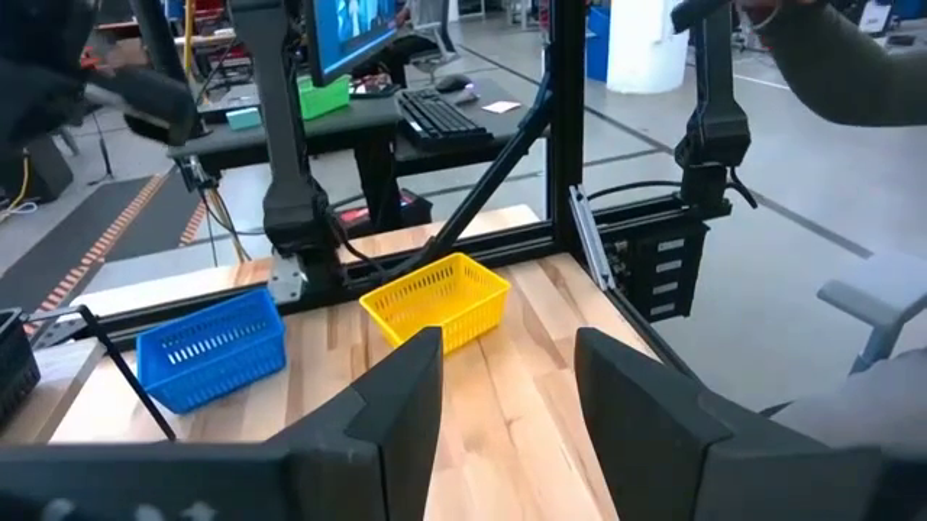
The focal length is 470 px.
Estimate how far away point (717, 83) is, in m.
0.655
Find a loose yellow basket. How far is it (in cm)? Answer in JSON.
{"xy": [435, 301], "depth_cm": 62.4}
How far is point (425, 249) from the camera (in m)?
0.661
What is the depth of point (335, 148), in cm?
93.3
